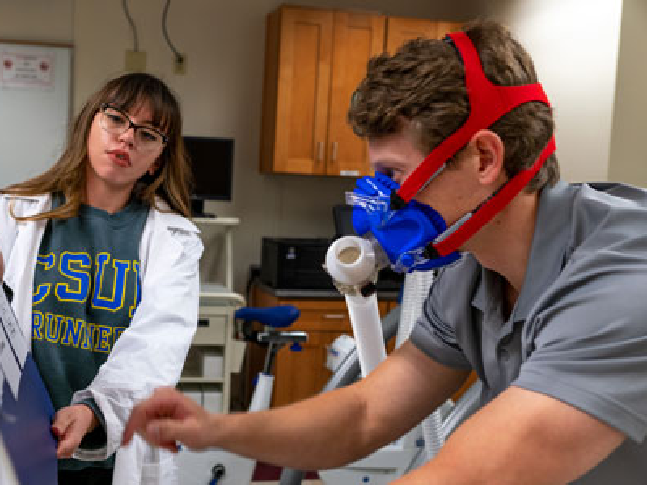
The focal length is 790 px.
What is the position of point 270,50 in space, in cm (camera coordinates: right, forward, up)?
(-30, 438, 107)

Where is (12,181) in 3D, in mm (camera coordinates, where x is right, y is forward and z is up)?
(-1647, 4029, 322)

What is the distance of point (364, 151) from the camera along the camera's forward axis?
4.42 metres

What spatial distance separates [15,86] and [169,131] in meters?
2.81

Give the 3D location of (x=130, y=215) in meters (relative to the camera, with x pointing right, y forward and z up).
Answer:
(-0.37, 1.50, 0.05)

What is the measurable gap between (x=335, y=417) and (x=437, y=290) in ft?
0.84

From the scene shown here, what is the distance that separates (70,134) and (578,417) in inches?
46.1

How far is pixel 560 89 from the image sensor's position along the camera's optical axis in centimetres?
388

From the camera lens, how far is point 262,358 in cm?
449

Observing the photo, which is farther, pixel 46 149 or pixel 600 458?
pixel 46 149

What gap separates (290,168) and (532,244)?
3.31 metres

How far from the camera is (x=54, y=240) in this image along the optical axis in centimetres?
140

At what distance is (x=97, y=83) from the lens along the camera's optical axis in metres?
4.18

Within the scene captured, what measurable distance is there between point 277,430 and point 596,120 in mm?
2966

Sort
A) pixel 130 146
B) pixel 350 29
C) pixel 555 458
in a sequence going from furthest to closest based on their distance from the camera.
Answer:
pixel 350 29 > pixel 130 146 > pixel 555 458

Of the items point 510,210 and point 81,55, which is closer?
point 510,210

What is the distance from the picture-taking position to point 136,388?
48.4 inches

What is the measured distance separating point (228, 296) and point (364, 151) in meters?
1.25

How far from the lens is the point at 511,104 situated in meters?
0.99

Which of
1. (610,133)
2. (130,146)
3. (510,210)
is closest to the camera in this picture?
(510,210)

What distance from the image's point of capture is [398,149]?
1017mm

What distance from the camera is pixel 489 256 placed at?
1075mm

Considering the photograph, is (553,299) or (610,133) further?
(610,133)
